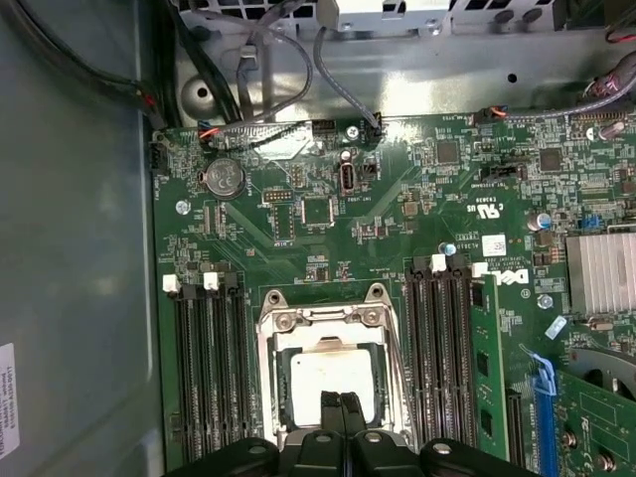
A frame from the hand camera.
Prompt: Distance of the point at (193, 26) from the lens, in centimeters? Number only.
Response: 22.6

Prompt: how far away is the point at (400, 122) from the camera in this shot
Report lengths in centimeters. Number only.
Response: 21.8

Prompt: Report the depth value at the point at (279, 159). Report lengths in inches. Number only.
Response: 8.5

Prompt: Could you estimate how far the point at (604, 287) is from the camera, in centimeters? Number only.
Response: 20.6

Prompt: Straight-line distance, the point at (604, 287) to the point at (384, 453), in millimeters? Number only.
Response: 173

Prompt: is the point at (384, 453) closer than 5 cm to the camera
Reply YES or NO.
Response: NO

